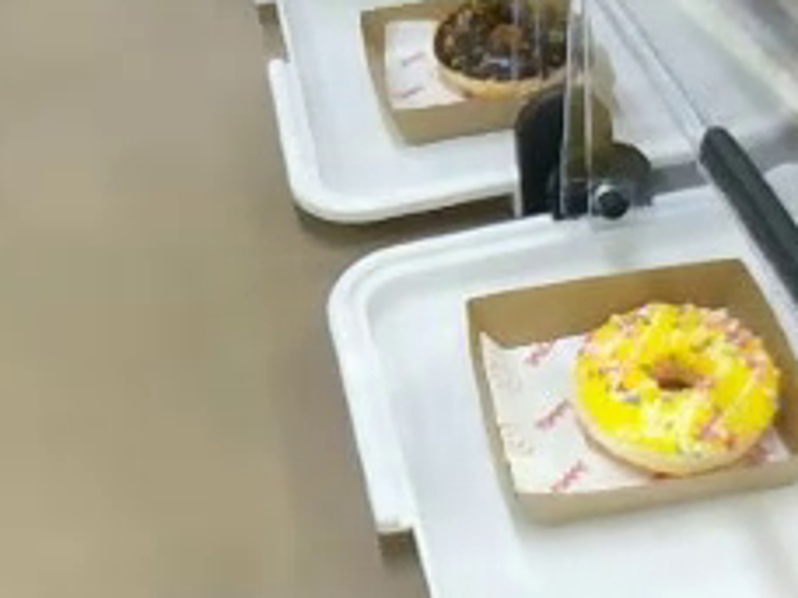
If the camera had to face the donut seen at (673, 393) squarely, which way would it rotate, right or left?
right

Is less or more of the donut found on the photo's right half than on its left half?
more

